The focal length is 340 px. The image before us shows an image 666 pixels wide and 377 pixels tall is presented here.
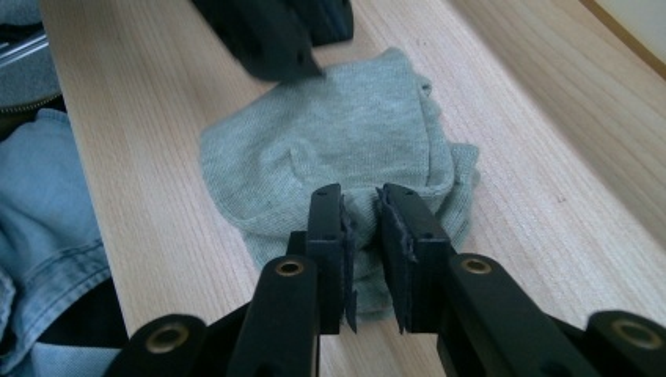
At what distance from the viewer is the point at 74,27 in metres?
0.171

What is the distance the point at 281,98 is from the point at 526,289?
0.100m

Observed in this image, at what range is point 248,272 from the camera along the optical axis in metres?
0.124

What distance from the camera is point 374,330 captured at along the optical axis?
11.1 cm

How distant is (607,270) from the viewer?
109mm

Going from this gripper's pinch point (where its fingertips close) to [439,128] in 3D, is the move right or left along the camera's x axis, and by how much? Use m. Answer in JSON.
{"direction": "right", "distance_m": 0.022}

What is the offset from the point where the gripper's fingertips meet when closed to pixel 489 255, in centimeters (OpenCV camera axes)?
(4.4, 1.4, 0.3)

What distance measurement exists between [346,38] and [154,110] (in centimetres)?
9.3

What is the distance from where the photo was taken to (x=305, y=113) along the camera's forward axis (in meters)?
0.104

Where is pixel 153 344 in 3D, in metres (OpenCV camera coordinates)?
(-0.028, 0.024, 0.053)

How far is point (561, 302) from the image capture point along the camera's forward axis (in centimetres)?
10.8

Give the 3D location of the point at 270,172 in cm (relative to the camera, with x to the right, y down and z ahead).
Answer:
(-1.8, -0.5, 10.3)

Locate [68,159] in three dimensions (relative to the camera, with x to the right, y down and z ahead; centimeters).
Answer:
(-17.5, -2.0, 22.5)

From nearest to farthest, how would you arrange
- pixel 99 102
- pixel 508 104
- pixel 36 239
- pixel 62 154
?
pixel 508 104 → pixel 99 102 → pixel 36 239 → pixel 62 154

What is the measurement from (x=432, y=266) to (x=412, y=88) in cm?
5.4

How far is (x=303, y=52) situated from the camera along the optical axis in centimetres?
9.6

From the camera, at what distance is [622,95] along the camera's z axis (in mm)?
125

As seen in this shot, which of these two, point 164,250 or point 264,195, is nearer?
point 264,195

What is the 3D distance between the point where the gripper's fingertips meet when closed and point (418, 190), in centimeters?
2.5

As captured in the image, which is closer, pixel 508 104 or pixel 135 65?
pixel 508 104

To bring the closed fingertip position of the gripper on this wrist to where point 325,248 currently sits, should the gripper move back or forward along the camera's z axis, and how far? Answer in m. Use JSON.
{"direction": "back", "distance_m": 0.042}

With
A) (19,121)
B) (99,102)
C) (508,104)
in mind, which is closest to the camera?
(508,104)

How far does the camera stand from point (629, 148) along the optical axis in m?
0.119

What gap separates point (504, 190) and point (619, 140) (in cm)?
4.5

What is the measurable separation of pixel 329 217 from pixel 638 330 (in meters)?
0.056

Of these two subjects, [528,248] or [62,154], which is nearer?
[528,248]

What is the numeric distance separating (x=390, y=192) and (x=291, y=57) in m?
0.046
